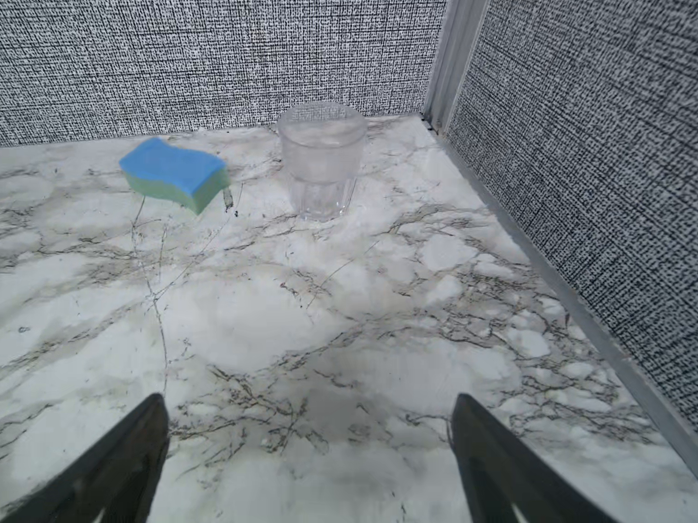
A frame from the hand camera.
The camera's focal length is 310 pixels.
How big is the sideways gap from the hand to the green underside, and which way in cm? left: 16.7 cm
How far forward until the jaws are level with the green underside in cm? 26.8 cm
